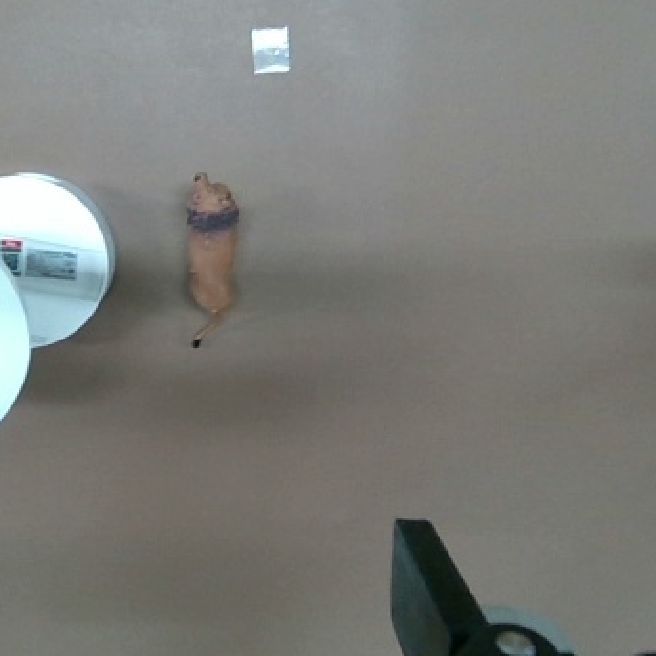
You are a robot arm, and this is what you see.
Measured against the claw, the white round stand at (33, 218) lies left.
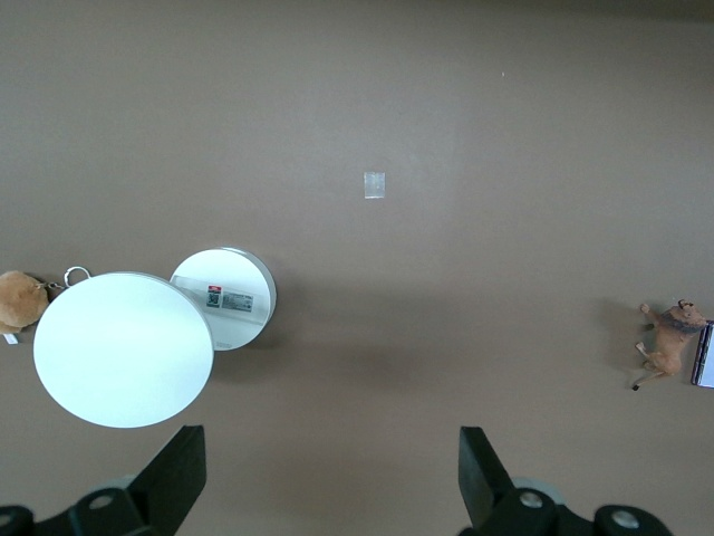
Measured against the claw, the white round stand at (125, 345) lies left.
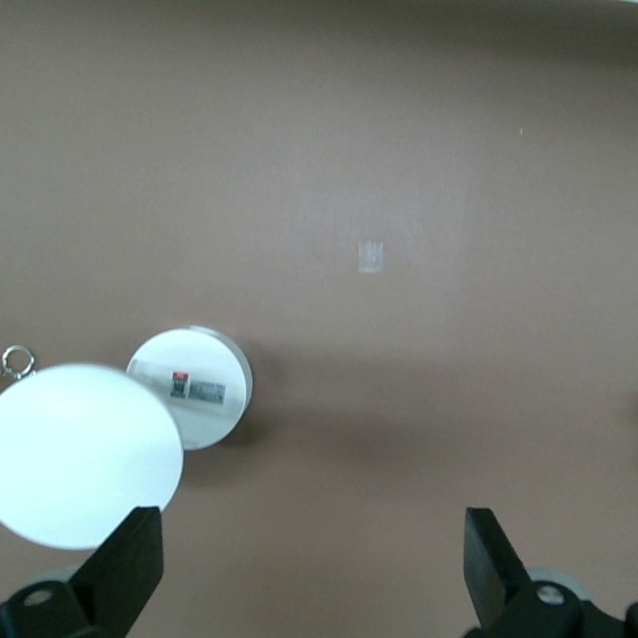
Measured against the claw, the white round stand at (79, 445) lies left.
